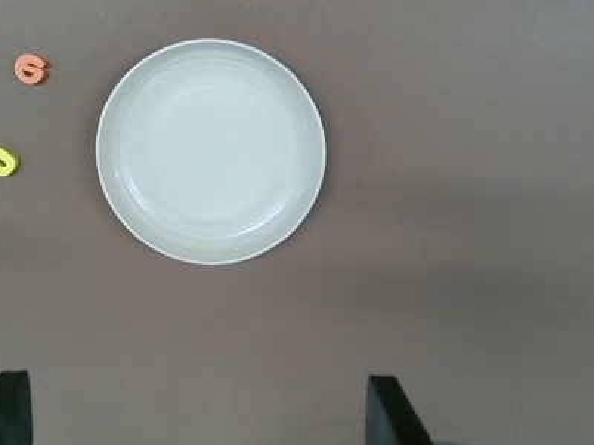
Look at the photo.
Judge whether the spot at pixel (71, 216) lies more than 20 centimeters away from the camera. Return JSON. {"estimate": true}
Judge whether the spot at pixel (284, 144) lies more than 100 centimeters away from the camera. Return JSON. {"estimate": false}
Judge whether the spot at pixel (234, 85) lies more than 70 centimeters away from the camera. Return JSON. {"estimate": false}
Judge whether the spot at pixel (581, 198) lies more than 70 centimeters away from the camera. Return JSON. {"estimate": false}
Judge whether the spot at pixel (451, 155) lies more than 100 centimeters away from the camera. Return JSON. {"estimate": false}
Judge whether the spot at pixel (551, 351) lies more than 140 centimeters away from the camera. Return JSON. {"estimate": false}
